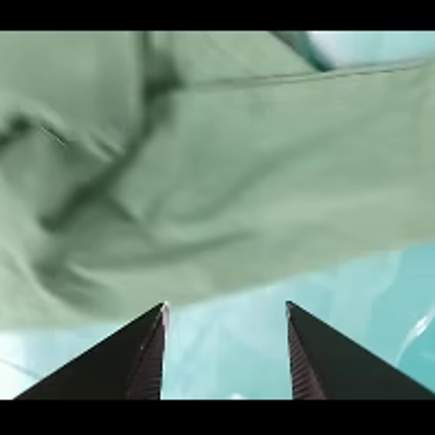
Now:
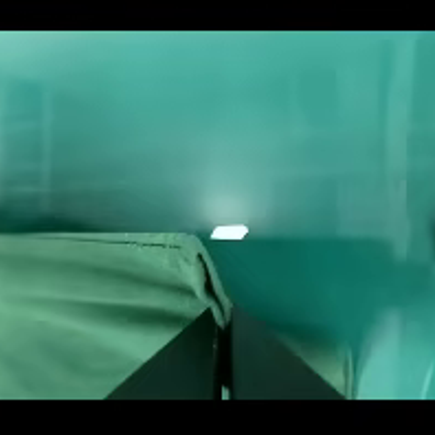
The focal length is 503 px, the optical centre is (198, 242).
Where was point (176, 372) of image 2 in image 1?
on the gripper
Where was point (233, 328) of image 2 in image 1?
on the gripper
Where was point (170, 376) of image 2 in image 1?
on the gripper
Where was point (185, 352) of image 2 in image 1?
on the gripper
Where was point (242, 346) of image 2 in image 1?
on the gripper
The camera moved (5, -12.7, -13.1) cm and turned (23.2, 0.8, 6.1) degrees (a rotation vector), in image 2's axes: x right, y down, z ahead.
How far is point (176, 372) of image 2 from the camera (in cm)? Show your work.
In image 1: it moves with the camera, so can't triangulate
Estimated depth ≈ 11.5 cm
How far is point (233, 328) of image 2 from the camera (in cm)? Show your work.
In image 1: it moves with the camera, so can't triangulate
Estimated depth ≈ 14.7 cm
